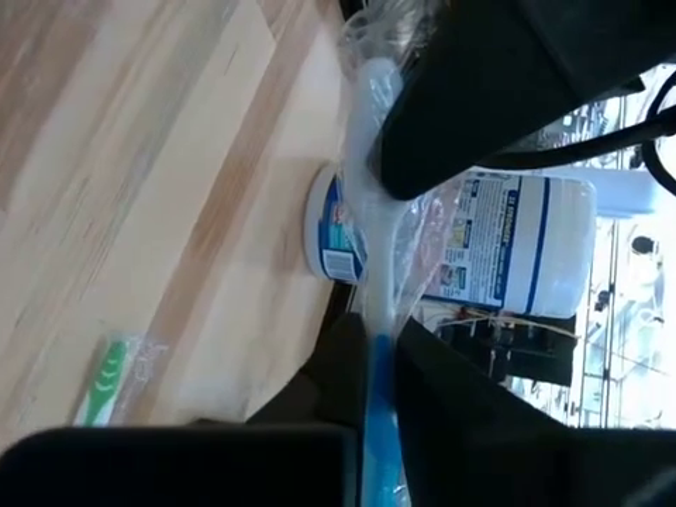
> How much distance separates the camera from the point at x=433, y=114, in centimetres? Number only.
8.2
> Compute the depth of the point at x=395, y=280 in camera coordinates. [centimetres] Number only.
9.5
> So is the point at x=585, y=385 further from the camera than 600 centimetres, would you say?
No
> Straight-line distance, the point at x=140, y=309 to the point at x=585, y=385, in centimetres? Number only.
422.2
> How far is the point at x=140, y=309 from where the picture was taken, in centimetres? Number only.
22.1
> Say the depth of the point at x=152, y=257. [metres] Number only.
0.224
